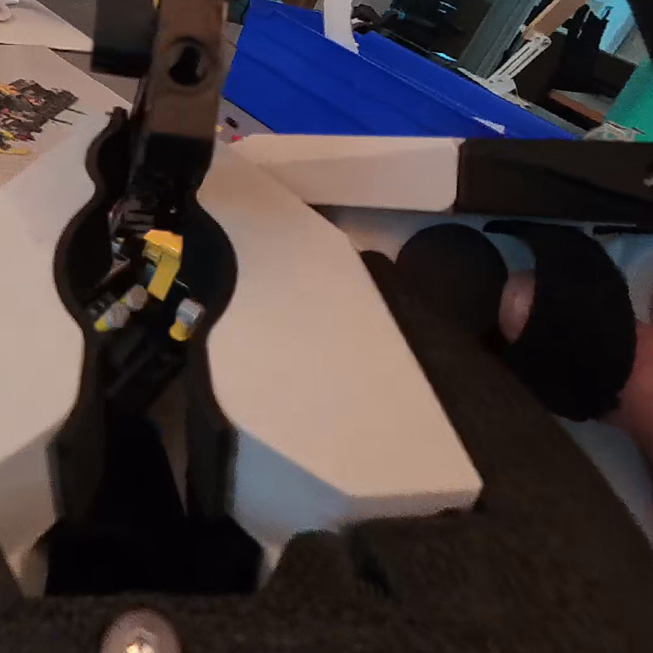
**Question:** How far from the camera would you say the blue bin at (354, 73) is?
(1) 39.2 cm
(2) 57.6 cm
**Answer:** 2

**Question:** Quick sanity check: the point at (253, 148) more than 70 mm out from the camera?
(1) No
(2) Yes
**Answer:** 2

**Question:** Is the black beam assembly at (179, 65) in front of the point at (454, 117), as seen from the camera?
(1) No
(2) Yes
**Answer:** 2

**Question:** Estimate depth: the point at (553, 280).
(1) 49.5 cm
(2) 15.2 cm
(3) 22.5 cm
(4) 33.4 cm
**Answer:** 2

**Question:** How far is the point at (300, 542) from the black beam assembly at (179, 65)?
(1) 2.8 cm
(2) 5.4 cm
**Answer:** 2

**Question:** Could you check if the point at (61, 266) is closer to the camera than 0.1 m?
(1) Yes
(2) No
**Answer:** 1

